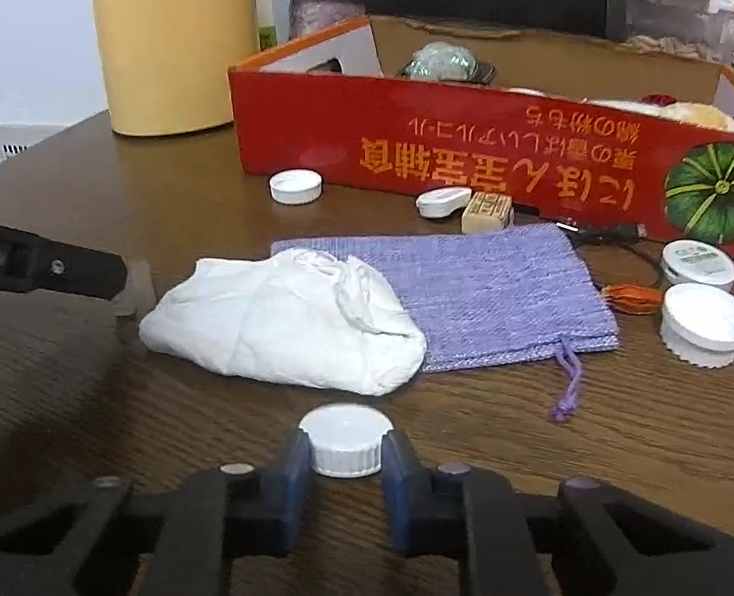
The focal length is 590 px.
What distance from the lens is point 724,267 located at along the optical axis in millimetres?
253

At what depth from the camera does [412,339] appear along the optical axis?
207mm

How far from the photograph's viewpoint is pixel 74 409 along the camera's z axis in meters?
0.200

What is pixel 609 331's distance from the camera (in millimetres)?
218

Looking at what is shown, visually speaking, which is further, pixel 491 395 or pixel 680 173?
pixel 680 173

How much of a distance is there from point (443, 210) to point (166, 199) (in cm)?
17.0

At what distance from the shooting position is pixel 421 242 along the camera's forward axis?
11.03 inches

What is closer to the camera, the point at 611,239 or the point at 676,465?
the point at 676,465

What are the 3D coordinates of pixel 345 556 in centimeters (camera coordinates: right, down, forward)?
(-0.6, 7.1, 15.3)

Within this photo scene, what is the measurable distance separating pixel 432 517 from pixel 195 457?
0.112 metres

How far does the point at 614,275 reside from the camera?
264 millimetres

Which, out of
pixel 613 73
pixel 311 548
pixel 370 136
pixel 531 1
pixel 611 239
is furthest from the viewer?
pixel 531 1

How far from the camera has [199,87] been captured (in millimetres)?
428

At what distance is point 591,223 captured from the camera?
0.299 metres

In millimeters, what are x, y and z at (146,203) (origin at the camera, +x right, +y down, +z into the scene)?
(-136, -59, 343)

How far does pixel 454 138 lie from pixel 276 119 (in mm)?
109

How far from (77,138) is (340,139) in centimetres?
28.2

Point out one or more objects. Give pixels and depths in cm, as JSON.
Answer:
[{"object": "red box", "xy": [508, 158], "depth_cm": 29.8}]
